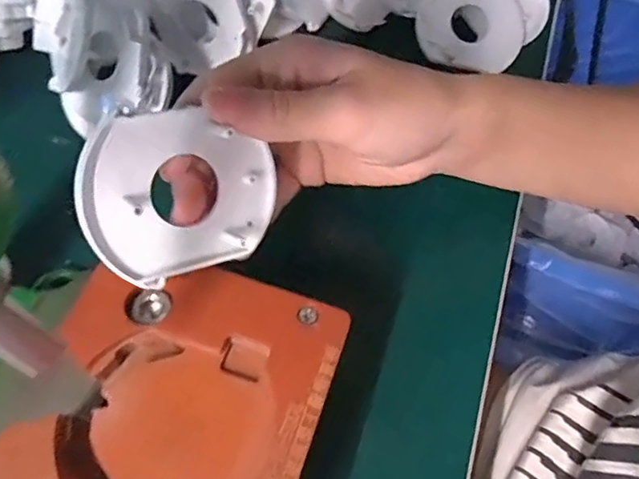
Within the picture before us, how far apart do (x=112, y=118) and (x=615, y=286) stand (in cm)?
44.9

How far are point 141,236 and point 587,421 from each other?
0.34 m

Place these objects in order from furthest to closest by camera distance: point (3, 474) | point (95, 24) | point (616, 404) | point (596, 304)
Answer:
1. point (596, 304)
2. point (616, 404)
3. point (95, 24)
4. point (3, 474)

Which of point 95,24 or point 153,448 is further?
point 95,24

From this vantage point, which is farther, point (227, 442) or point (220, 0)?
point (220, 0)

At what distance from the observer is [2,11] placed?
1.086 feet

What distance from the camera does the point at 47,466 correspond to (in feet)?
0.61

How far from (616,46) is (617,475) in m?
0.59

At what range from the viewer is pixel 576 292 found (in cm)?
49.4

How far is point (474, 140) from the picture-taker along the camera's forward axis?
22.7 centimetres

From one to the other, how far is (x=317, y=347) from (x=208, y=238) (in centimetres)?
5.7

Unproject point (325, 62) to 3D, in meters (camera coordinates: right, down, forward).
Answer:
(0.002, -0.065, 0.205)

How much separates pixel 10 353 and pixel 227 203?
0.387 ft

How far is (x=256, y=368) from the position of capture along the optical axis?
20.9 cm

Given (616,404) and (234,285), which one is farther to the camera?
(616,404)

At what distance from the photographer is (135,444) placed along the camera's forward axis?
0.640 ft

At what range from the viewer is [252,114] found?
0.636 feet

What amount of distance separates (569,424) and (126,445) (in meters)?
0.32

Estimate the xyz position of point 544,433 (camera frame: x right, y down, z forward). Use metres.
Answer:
(0.160, 0.138, 0.392)

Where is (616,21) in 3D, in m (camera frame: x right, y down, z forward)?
(0.369, -0.271, 0.684)

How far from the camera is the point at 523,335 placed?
22.73 inches

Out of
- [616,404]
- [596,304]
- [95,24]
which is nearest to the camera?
[95,24]

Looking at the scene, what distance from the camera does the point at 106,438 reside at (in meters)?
0.20
